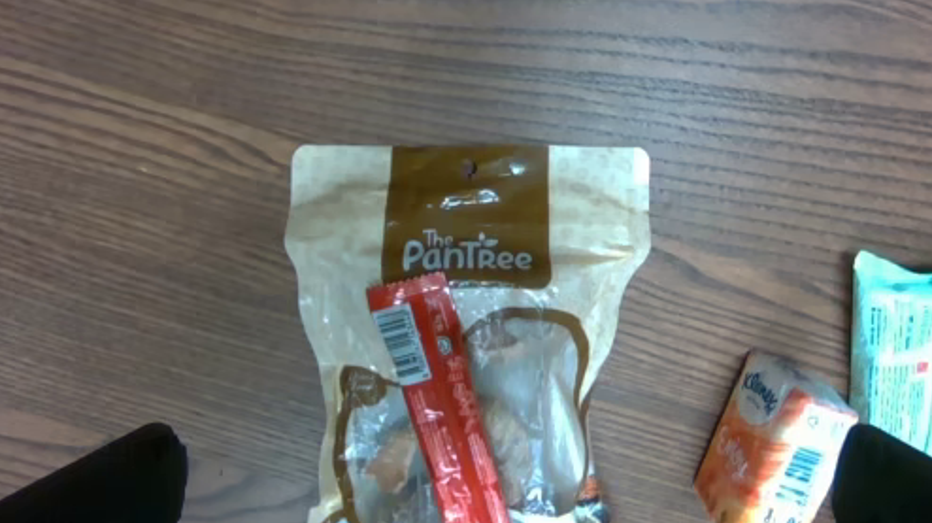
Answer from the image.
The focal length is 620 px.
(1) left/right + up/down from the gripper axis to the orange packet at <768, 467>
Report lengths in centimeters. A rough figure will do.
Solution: 11 right and 12 down
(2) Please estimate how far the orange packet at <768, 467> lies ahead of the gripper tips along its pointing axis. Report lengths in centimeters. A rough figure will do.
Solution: 11
